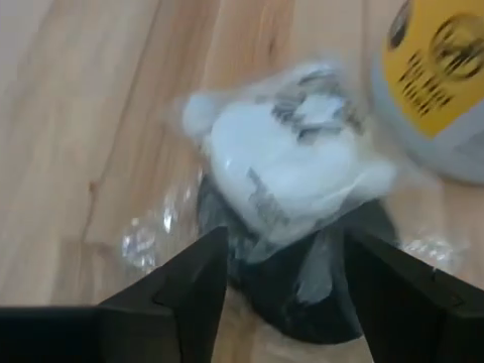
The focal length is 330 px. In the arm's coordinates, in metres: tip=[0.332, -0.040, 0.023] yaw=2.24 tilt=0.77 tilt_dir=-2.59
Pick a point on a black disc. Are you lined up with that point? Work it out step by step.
Black disc: at (299, 287)
Spot straight below the gripper: (286, 248)
Gap right in the picture ~ 0.006 m
Gap up in the picture ~ -0.013 m
Picture right, in the arm's axes = (cos(yaw), sin(yaw)) = (cos(2.24), sin(2.24)) = (-0.620, 0.784)
Picture up, in the arm's axes = (-sin(yaw), cos(yaw)) = (-0.784, -0.620)
Move = gap right * picture right + gap up * picture up = 0.006 * (-0.620, 0.784) + (-0.013) * (-0.784, -0.620) = (0.006, 0.013) m
Goal = tip + move = (0.332, -0.040) + (0.006, 0.013) = (0.338, -0.027) m
Length of the move = sqrt(0.006**2 + 0.013**2) = 0.014 m
Lined up (within 0.02 m)? 0.014 < 0.02, so yes
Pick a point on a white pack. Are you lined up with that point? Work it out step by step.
White pack: at (284, 171)
Spot straight below the gripper: (286, 248)
Gap right in the picture ~ -0.002 m
Gap up in the picture ~ 0.025 m
Picture right, in the arm's axes = (cos(yaw), sin(yaw)) = (cos(2.24), sin(2.24)) = (-0.620, 0.784)
Picture up, in the arm's axes = (-sin(yaw), cos(yaw)) = (-0.784, -0.620)
Move = gap right * picture right + gap up * picture up = -0.002 * (-0.620, 0.784) + 0.025 * (-0.784, -0.620) = (-0.018, -0.017) m
Goal = tip + move = (0.332, -0.040) + (-0.018, -0.017) = (0.314, -0.057) m
Length of the move = sqrt((-0.018)**2 + (-0.017)**2) = 0.025 m
Lined up (within 0.02 m)? 0.025 >= 0.02, so no
